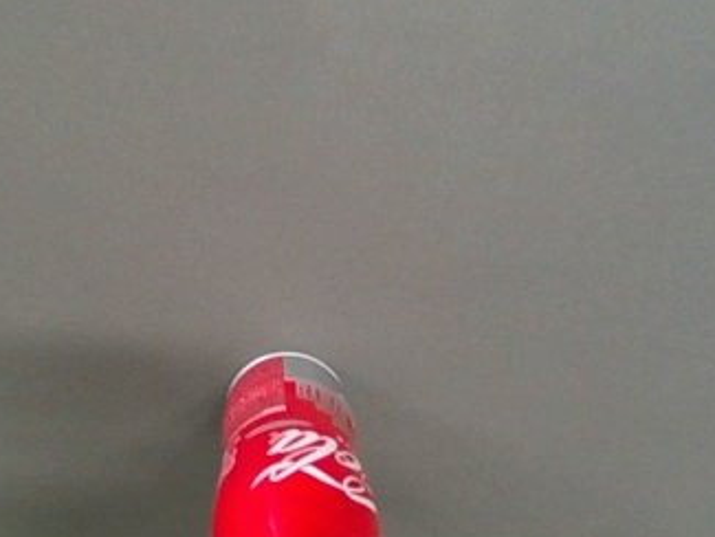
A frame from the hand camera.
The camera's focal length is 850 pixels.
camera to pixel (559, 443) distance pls 38.0cm
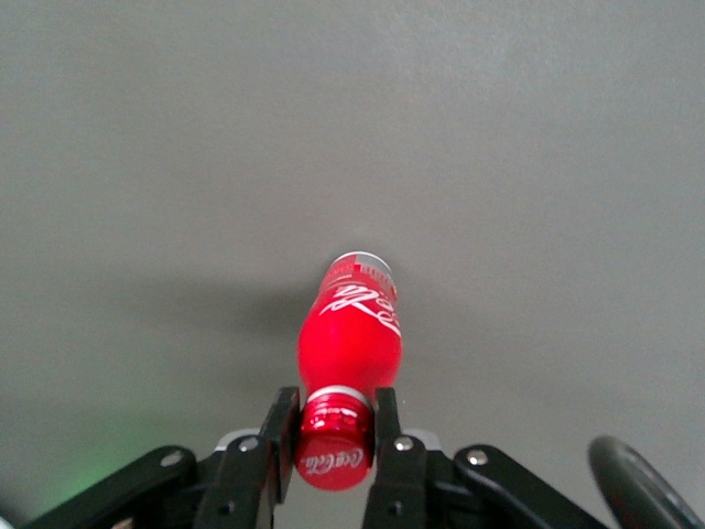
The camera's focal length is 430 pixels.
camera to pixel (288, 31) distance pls 29.0cm
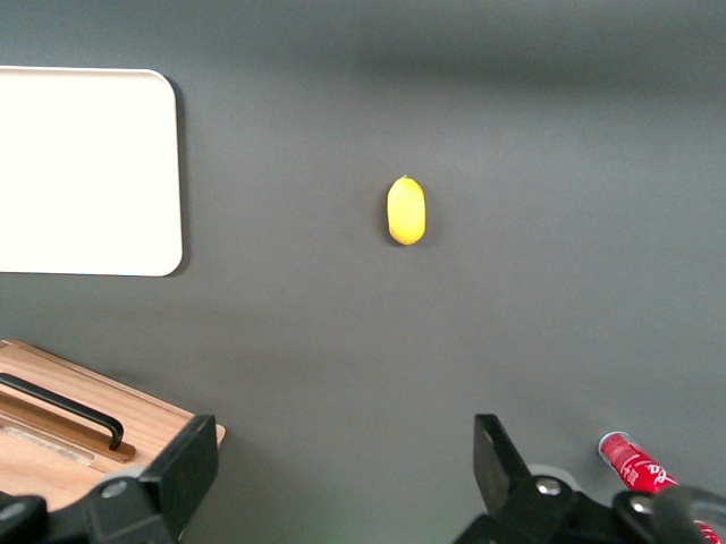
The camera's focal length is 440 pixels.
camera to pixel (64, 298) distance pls 60.3cm
